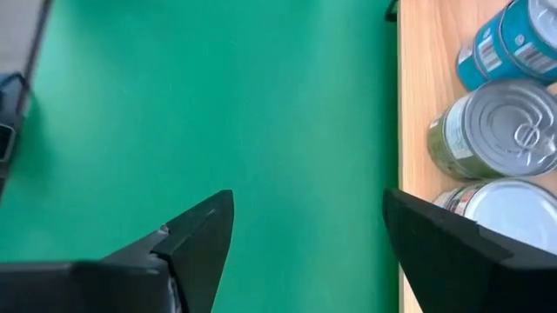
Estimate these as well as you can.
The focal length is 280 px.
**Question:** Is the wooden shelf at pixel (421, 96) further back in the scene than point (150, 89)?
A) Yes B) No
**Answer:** B

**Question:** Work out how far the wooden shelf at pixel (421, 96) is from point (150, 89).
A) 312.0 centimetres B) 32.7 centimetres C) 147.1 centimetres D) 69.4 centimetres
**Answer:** B

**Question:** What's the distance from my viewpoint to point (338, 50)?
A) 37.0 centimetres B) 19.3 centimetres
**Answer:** A

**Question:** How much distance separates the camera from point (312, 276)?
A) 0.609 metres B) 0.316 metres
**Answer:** B

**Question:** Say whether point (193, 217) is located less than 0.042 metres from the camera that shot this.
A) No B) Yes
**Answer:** A

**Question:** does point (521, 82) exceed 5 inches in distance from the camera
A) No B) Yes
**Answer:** B

